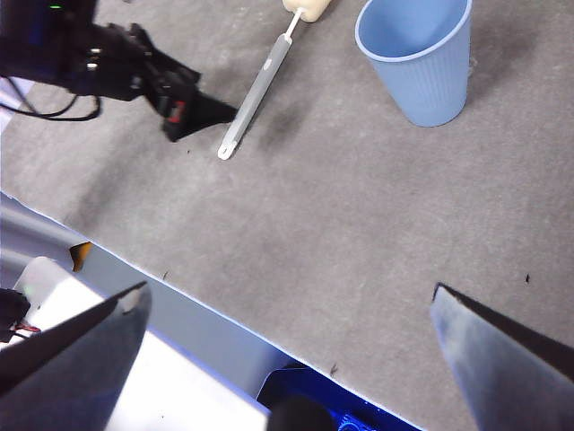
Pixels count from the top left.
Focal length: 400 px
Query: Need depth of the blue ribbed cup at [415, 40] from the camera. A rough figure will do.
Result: approximately 335 millimeters
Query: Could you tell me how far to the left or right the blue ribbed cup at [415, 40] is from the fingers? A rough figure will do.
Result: right: 101 millimeters
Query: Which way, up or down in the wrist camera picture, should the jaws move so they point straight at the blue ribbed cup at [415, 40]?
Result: up
